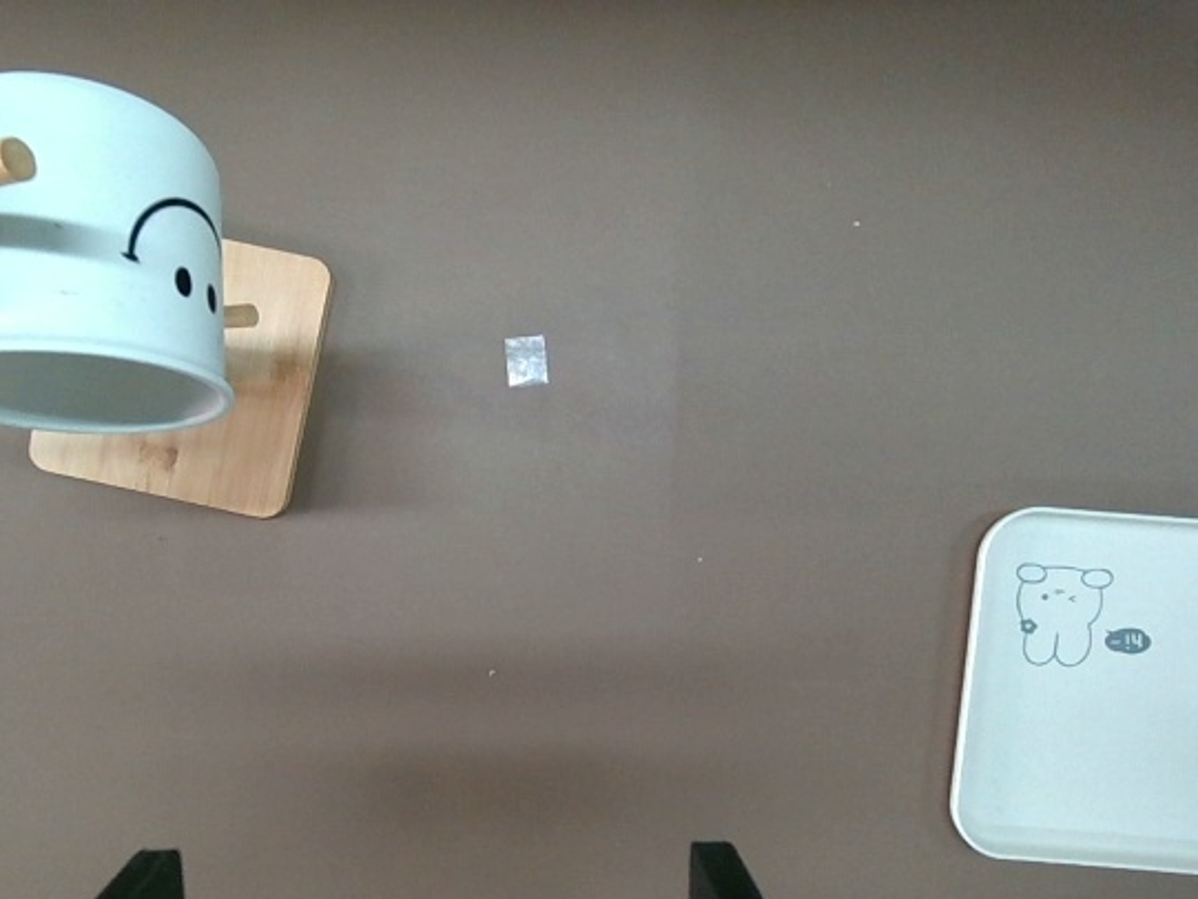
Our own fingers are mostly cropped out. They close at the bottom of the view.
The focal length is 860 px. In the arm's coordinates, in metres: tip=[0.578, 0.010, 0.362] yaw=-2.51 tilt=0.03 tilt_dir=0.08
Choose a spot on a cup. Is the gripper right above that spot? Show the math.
Cup: at (69, 255)
Going straight down, the gripper lands at: (495, 597)
Offset right in the picture ≈ -0.107 m
Offset up in the picture ≈ 0.139 m
Picture right, in the arm's axes = (cos(yaw), sin(yaw)) = (cos(-2.51), sin(-2.51)) = (-0.807, -0.590)
Picture up, in the arm's axes = (-sin(yaw), cos(yaw)) = (0.590, -0.807)
Move = offset right * picture right + offset up * picture up = -0.107 * (-0.807, -0.590) + 0.139 * (0.590, -0.807) = (0.168, -0.049) m
Goal = tip + move = (0.578, 0.010) + (0.168, -0.049) = (0.746, -0.039) m
Length of the move = sqrt(0.168^2 + (-0.049)^2) = 0.175 m
Lined up (within 0.02 m)? 0.175 >= 0.02, so no
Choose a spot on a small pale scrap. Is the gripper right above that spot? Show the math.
Small pale scrap: at (530, 362)
Going straight down, the gripper lands at: (495, 597)
Offset right in the picture ≈ 0.025 m
Offset up in the picture ≈ 0.144 m
Picture right, in the arm's axes = (cos(yaw), sin(yaw)) = (cos(-2.51), sin(-2.51)) = (-0.807, -0.590)
Picture up, in the arm's axes = (-sin(yaw), cos(yaw)) = (0.590, -0.807)
Move = offset right * picture right + offset up * picture up = 0.025 * (-0.807, -0.590) + 0.144 * (0.590, -0.807) = (0.065, -0.131) m
Goal = tip + move = (0.578, 0.010) + (0.065, -0.131) = (0.643, -0.121) m
Length of the move = sqrt(0.065^2 + (-0.131)^2) = 0.146 m
Lined up (within 0.02 m)? 0.146 >= 0.02, so no
